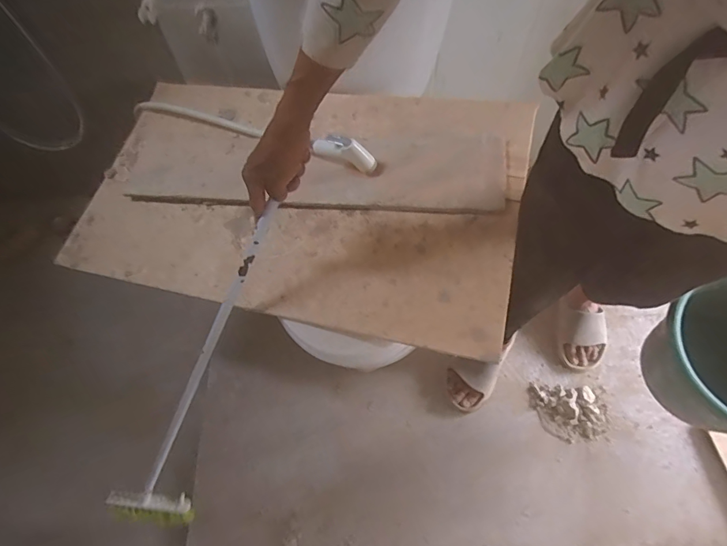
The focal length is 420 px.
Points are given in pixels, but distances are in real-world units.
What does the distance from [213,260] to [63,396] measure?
688mm

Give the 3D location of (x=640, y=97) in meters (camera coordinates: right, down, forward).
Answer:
(0.234, -0.148, 0.352)

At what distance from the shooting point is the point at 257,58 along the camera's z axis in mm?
1042

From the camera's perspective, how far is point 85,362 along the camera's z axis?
1.10m

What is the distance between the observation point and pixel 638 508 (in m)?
0.87

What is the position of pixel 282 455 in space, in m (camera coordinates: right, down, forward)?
(-0.180, 0.407, 0.928)

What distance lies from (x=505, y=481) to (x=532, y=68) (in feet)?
3.06

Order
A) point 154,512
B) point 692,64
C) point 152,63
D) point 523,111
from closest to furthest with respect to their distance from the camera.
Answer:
point 692,64, point 523,111, point 154,512, point 152,63

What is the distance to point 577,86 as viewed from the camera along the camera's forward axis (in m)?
0.41

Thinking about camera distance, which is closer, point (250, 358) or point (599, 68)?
point (599, 68)

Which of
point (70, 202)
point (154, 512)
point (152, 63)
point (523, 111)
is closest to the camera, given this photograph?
point (523, 111)

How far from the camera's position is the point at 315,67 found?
1.419ft

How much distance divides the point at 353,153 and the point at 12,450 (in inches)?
40.95

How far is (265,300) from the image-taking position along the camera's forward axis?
665 millimetres

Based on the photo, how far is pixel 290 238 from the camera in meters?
0.71

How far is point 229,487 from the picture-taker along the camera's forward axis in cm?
89.5

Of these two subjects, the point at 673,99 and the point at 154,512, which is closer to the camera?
the point at 673,99

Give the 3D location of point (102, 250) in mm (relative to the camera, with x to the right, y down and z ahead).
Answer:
(-480, -42, 765)

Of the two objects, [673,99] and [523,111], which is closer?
[673,99]

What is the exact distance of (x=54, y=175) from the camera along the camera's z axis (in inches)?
43.75

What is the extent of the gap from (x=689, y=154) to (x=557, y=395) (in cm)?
75.8

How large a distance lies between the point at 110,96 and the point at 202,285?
0.57 m

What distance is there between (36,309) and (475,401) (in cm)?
117.0
